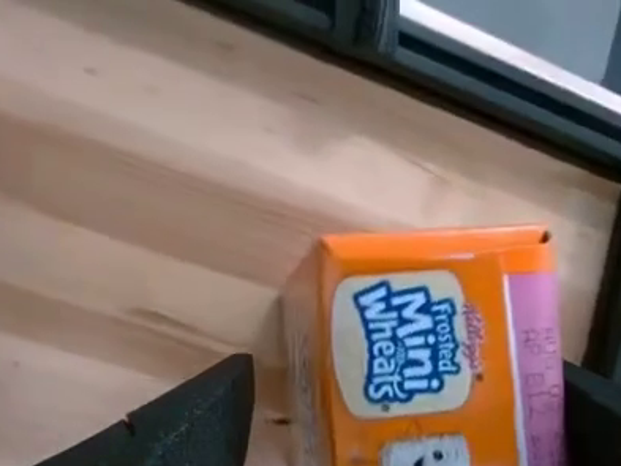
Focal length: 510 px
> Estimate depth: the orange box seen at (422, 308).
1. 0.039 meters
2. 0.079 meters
2
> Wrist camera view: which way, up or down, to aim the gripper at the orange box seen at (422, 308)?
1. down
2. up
2
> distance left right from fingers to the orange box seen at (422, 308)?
Right by 0.002 meters.
